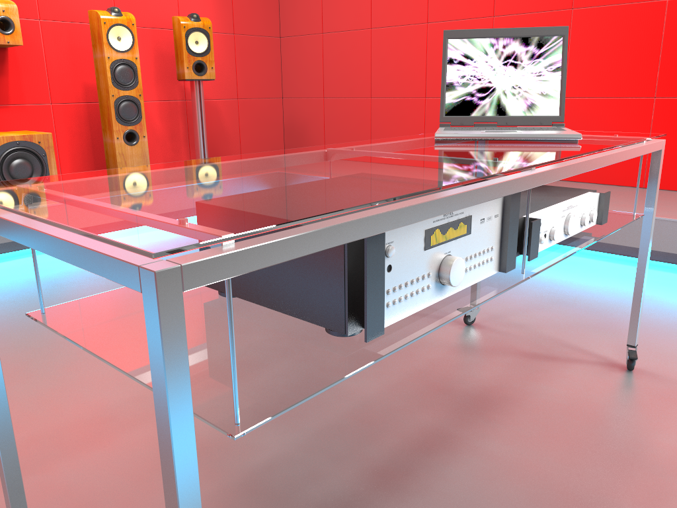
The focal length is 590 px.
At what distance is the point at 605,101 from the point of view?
11.1ft

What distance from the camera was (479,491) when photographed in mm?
1232

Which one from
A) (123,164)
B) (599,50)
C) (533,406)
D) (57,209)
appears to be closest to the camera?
(57,209)

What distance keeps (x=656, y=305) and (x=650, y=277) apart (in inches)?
14.7

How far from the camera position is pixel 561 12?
136 inches

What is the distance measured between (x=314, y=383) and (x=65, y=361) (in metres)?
1.44

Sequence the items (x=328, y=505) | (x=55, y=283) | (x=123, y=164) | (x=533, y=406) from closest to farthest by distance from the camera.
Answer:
(x=328, y=505)
(x=533, y=406)
(x=55, y=283)
(x=123, y=164)

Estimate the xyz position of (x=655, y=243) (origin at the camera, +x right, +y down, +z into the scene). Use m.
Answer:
(1.42, -0.05, 2.64)

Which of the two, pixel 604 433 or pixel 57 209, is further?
pixel 604 433

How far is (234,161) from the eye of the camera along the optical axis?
1.08 metres

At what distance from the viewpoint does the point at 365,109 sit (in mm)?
4569

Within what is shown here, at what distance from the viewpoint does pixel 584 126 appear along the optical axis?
3.50 metres

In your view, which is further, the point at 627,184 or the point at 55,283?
the point at 627,184

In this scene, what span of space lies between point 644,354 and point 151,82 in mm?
3649

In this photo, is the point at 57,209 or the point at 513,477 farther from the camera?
the point at 513,477

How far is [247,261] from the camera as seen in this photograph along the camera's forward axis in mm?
551

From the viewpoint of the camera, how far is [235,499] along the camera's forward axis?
1219mm

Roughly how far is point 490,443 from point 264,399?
2.97 ft

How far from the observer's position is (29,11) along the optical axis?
3.55 meters

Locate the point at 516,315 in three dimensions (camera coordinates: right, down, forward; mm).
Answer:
(658, 229, 2174)

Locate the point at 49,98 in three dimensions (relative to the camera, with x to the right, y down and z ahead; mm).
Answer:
(-1831, -984, 3721)

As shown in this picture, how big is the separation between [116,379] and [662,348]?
171cm

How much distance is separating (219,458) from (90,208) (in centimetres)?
87
